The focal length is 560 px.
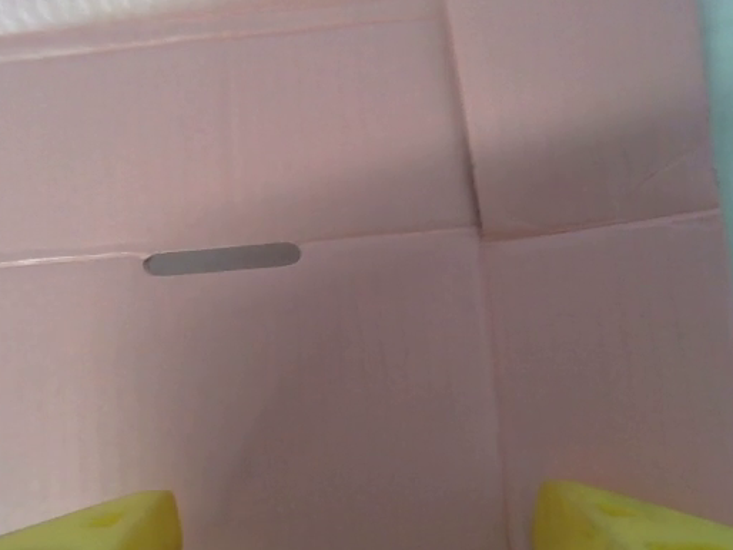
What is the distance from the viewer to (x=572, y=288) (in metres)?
0.097

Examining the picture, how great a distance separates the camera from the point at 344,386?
10.1cm

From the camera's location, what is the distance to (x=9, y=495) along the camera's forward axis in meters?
0.099

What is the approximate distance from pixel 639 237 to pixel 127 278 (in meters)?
0.091

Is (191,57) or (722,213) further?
(191,57)

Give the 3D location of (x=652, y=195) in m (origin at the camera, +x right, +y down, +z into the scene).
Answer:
(0.047, -0.013, 0.094)

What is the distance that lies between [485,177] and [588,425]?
0.154 feet

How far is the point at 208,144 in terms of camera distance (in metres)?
0.107

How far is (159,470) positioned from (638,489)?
3.23 inches

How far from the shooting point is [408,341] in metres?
0.102

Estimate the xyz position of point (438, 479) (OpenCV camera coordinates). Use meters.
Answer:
(0.013, 0.036, 0.097)

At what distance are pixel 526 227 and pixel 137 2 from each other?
0.088m

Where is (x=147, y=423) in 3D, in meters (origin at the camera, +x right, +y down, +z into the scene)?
(-0.040, 0.027, 0.100)

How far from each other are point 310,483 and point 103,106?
0.083 m

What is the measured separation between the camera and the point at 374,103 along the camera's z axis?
11.0 cm

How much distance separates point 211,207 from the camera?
105 millimetres

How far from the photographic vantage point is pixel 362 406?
0.329 feet

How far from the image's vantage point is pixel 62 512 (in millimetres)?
98

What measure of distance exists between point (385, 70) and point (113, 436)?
87 mm
